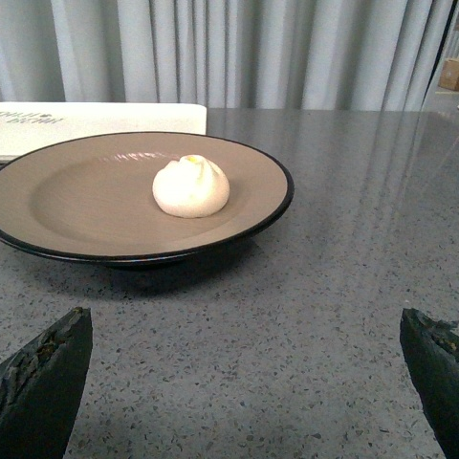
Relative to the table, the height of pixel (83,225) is 2.1cm.
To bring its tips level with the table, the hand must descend 8.4cm.
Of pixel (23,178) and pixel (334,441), pixel (23,178) is higher.
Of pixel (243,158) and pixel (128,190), pixel (243,158) is higher.
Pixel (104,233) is 1.9cm above the table.
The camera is 15.4cm above the table.
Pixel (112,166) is 3.3cm above the table.
